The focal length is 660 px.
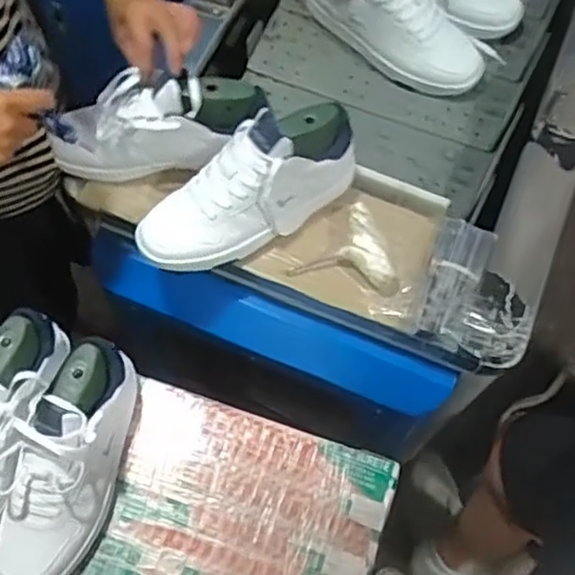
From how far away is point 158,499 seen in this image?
73.1cm

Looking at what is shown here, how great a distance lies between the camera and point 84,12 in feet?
4.336

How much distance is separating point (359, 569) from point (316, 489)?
9.9 cm

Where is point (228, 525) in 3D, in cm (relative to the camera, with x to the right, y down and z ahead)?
(-6.7, 27.0, 72.5)

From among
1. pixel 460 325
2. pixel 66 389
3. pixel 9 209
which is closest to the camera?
pixel 66 389

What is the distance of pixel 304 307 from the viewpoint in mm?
822

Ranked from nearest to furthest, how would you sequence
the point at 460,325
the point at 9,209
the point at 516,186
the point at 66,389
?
the point at 66,389, the point at 460,325, the point at 9,209, the point at 516,186

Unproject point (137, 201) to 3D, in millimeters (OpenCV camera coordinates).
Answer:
(-185, -104, 824)

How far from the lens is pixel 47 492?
0.652m

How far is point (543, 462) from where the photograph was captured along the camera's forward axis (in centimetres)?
77.5

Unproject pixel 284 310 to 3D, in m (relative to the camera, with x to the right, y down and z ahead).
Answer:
(-0.003, 0.031, 0.832)

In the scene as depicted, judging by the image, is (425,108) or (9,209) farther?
(425,108)

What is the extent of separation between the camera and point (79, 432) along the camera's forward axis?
0.650m

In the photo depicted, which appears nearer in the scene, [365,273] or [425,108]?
[365,273]

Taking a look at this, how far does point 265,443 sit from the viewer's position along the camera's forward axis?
0.769 m

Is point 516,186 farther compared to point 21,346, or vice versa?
point 516,186

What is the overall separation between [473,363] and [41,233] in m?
0.724

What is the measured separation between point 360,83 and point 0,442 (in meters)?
0.693

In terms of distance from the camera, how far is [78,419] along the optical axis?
645 millimetres

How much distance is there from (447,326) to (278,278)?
0.202 m

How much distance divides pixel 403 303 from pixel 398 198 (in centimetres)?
16.3

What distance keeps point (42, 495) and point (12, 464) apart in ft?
0.150

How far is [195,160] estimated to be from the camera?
2.656 ft
